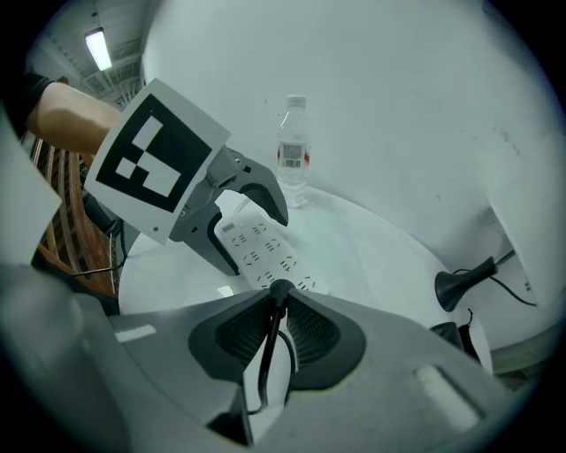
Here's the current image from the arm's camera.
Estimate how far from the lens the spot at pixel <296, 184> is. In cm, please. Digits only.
27.0

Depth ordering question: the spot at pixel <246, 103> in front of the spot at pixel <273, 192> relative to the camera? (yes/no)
no

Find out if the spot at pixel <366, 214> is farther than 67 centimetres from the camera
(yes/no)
no

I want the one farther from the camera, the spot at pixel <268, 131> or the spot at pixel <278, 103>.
spot at pixel <268, 131>

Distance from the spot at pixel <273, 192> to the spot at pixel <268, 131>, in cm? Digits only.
33.6

